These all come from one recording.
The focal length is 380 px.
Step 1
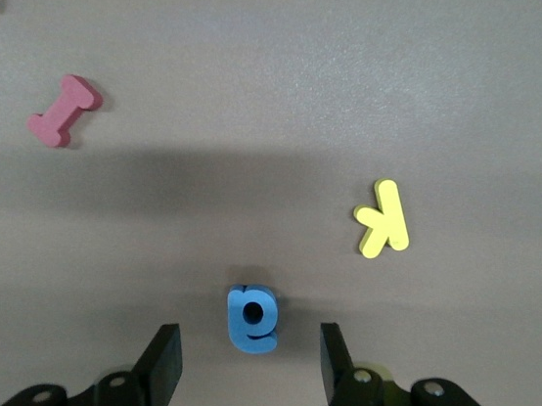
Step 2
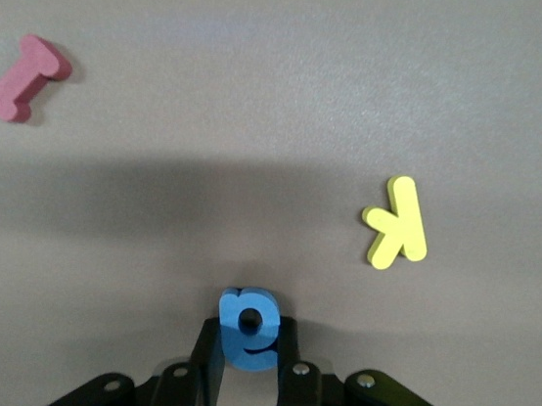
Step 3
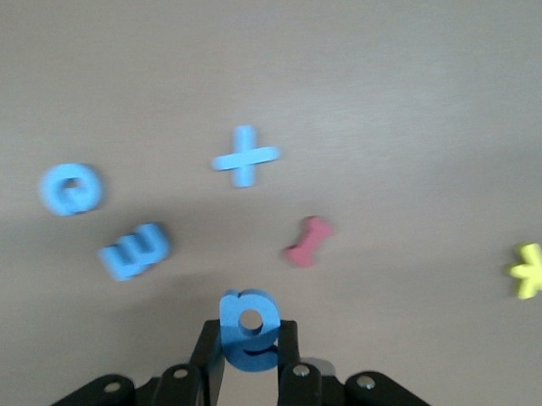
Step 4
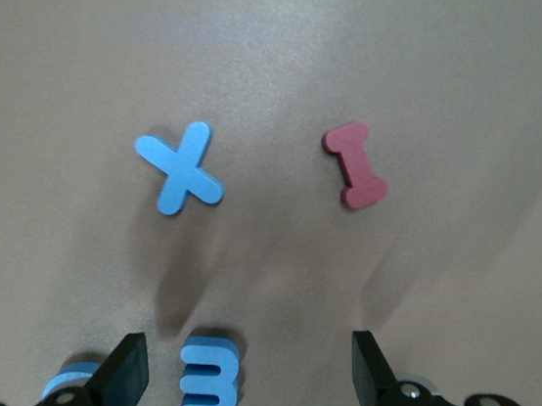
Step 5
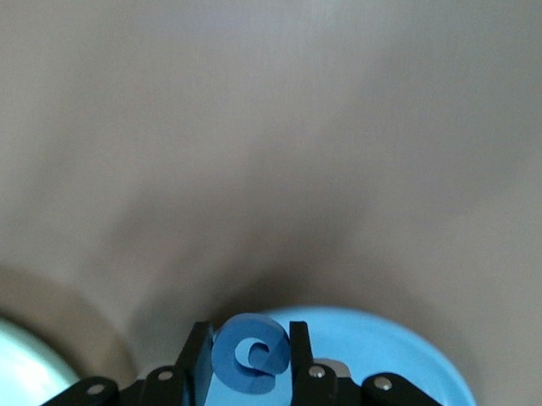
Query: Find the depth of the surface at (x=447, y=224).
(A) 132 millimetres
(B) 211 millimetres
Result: (B) 211 millimetres
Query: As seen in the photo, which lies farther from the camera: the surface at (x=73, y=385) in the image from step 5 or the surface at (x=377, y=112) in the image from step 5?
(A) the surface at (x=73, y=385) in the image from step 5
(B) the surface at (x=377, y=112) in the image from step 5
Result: (B) the surface at (x=377, y=112) in the image from step 5
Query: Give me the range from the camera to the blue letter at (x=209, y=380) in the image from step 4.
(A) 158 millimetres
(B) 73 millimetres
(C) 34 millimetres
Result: (A) 158 millimetres
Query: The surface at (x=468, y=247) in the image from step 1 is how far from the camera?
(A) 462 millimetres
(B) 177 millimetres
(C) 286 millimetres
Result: (B) 177 millimetres
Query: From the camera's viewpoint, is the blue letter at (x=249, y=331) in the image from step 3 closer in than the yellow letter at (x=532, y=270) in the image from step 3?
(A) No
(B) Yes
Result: (B) Yes
